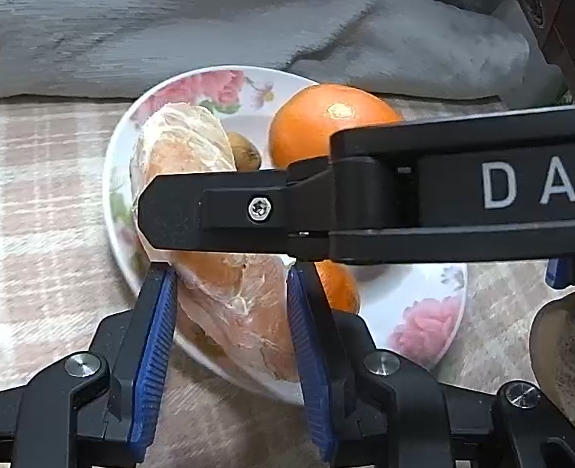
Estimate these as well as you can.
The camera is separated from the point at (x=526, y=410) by 73 mm.
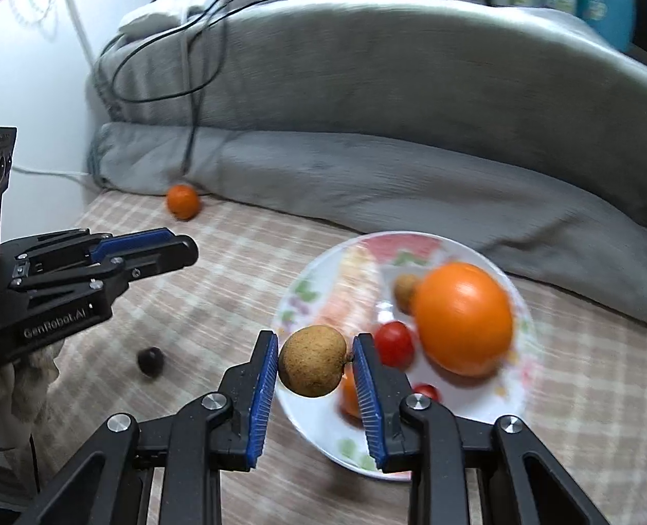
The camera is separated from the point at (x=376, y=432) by 74 mm.
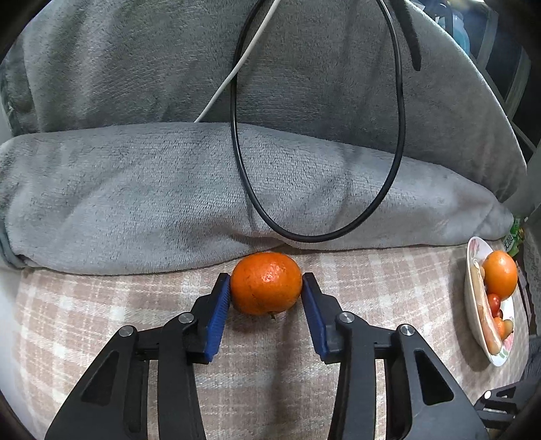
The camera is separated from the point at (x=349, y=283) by 143 mm.
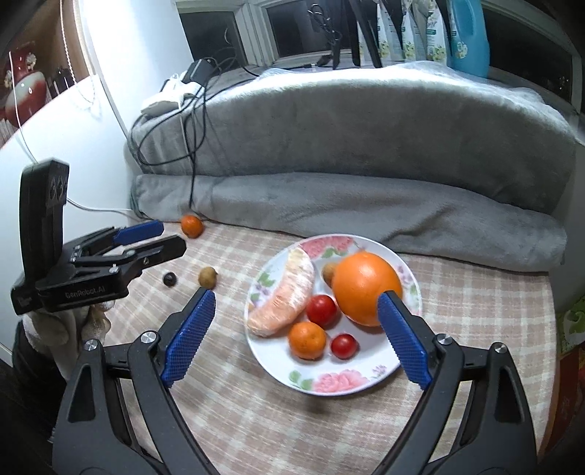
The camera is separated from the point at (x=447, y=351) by 59 mm.
